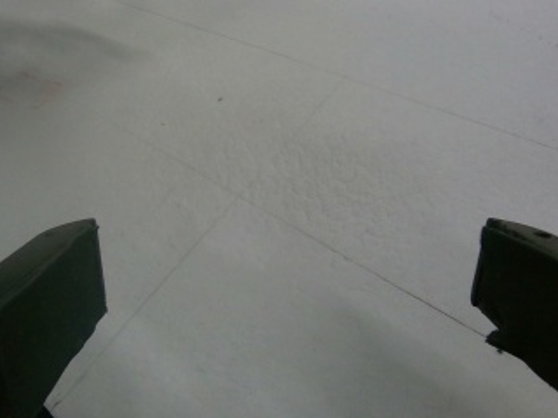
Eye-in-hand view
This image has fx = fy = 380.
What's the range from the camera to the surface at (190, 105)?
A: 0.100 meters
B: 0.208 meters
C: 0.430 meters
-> B
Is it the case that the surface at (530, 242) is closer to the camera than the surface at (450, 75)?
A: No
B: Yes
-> B
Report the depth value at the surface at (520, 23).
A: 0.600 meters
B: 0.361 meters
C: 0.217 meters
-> C
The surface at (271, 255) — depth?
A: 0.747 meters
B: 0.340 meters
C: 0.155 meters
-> C
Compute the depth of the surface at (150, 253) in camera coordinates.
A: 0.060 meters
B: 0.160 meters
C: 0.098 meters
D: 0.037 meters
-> B
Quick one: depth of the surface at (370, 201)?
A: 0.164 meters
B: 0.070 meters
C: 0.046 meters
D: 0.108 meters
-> A
